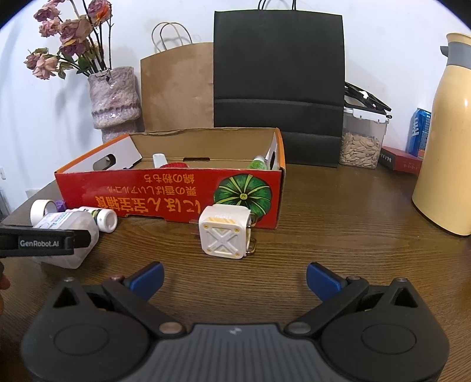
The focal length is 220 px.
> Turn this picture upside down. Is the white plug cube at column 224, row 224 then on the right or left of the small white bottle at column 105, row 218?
Left.
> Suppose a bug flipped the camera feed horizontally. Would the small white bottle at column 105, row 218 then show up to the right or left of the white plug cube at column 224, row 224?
Right.
